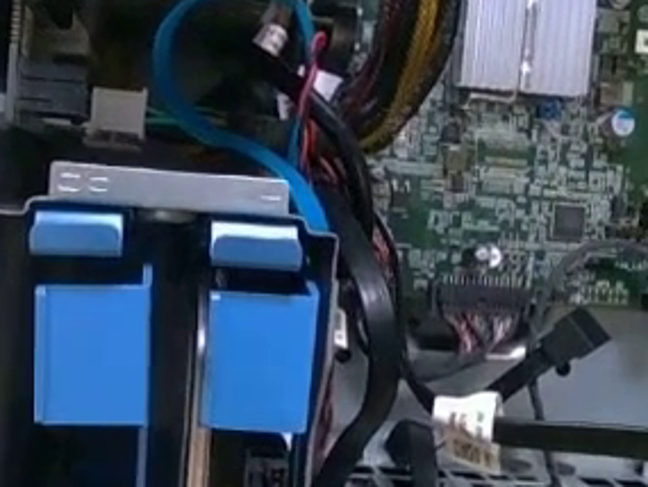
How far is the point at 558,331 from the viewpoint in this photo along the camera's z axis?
296mm

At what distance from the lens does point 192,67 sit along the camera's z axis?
23.3 cm

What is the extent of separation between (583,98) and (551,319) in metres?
0.08

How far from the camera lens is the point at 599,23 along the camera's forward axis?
317 millimetres

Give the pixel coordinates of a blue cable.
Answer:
[164, 60]

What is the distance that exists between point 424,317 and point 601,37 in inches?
4.41

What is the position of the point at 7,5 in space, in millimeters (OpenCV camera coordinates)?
(-62, -47, 173)

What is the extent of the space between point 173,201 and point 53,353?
3.5cm

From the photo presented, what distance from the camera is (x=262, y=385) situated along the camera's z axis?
167 mm

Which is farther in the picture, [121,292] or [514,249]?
[514,249]

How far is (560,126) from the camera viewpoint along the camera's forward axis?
317mm

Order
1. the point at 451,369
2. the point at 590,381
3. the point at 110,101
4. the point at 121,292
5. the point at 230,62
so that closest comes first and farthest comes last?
the point at 121,292
the point at 110,101
the point at 230,62
the point at 451,369
the point at 590,381

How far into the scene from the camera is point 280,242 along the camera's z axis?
0.16 meters

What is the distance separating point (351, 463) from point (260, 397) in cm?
6.0

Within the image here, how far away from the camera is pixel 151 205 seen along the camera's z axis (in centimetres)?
16.1

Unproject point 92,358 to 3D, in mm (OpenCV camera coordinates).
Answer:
(-42, 21, 161)

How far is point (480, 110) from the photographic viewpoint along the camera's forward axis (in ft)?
1.02

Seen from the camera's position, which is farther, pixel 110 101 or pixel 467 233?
pixel 467 233
